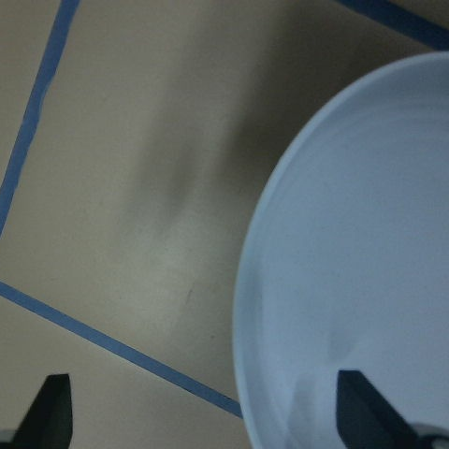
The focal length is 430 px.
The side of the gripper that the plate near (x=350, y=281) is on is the right.
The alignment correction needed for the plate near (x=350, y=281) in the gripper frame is 0.084 m to the right and 0.020 m up.
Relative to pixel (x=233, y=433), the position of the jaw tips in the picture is higher.
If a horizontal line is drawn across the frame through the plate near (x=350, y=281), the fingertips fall below it.
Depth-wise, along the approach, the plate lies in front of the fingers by 0.074 m.
